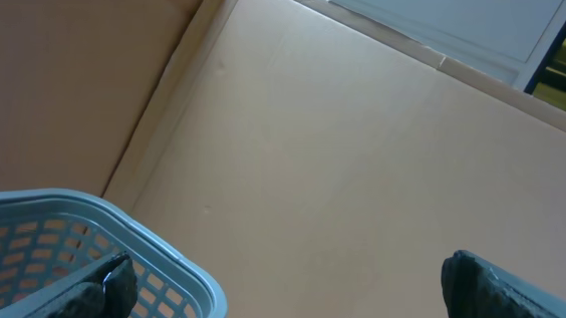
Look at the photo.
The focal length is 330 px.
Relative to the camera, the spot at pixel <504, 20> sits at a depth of 222.0 cm.
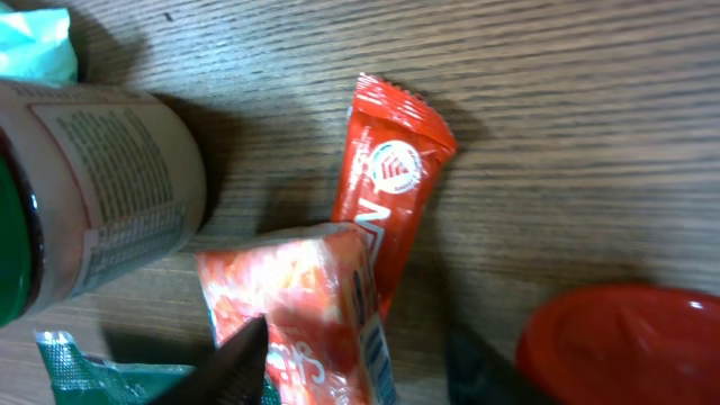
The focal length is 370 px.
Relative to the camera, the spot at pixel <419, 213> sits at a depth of 10.8 cm.
